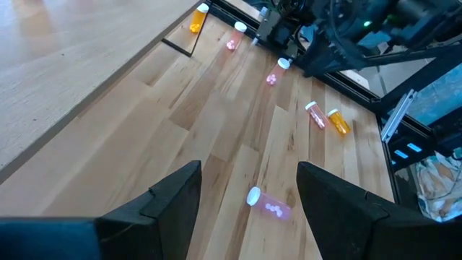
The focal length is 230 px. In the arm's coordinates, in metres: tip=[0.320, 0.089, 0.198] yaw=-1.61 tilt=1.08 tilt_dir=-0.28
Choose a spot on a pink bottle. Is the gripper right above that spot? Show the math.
Pink bottle: at (260, 201)
Spot straight below the gripper: (165, 258)
Error right in the image ≈ 0.127 m
Error up in the image ≈ 0.087 m
Image right, in the arm's axes = (cos(yaw), sin(yaw)) = (cos(-1.61), sin(-1.61)) = (-0.039, -0.999)
Image up, in the arm's axes = (-sin(yaw), cos(yaw)) = (0.999, -0.039)
Move = error right · image right + error up · image up = 0.127 · (-0.039, -0.999) + 0.087 · (0.999, -0.039) = (0.082, -0.130) m
Target = tip + move = (0.320, 0.089) + (0.082, -0.130) = (0.402, -0.041) m
Distance to move = √(0.082² + (-0.130)²) = 0.154 m
Lined up (within 0.02 m)? 0.154 ≥ 0.02, so no
